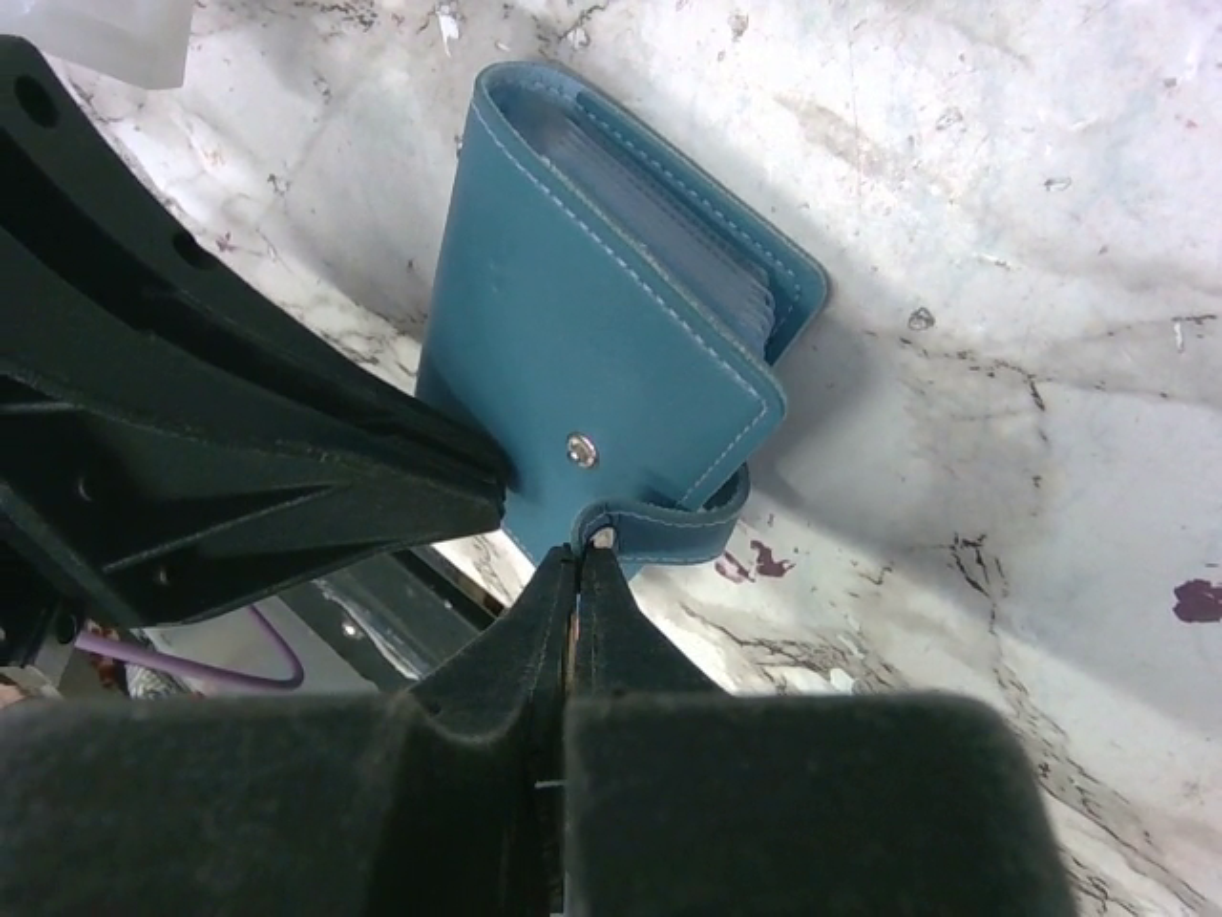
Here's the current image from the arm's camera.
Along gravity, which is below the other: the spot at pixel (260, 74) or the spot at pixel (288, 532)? The spot at pixel (260, 74)
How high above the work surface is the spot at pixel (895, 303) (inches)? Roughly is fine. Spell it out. Zero inches
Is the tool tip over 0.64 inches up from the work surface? Yes
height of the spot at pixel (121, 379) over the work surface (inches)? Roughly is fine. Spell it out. Three inches
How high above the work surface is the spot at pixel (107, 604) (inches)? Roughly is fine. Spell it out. Four inches
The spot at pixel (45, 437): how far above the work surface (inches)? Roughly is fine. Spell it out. Four inches
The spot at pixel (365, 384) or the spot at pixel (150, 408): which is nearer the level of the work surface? The spot at pixel (365, 384)
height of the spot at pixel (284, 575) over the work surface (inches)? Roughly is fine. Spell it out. Three inches
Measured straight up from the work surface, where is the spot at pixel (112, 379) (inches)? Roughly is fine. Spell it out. Three inches
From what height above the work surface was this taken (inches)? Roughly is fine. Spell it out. Five inches
